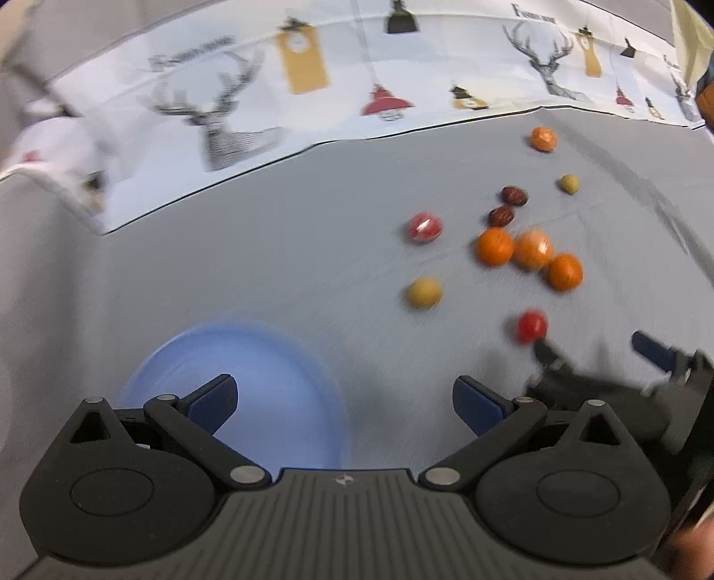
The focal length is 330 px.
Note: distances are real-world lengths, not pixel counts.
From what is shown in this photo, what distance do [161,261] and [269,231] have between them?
14.4 centimetres

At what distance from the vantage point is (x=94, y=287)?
335mm

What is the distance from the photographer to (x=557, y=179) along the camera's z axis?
0.354 m

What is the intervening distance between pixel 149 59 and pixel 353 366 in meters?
0.502

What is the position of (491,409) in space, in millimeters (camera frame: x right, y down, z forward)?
(49, 38, 101)

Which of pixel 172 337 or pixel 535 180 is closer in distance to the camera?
pixel 172 337

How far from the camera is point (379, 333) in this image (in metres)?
0.279

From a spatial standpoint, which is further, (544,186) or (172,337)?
(544,186)

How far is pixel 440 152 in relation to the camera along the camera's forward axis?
39.8 cm

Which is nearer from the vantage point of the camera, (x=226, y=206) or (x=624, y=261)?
(x=624, y=261)

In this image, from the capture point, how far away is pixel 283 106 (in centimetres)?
42.1

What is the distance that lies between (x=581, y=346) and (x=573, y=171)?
26.9 cm

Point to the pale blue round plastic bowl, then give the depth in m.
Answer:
(276, 405), 0.244 m

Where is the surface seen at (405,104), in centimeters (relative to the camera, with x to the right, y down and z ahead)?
(8.9, -29.6, 44.1)

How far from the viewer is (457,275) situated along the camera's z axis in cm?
30.1

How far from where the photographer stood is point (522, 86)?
1.475 feet

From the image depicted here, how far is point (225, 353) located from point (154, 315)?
0.418 feet

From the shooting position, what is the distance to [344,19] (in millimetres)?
363
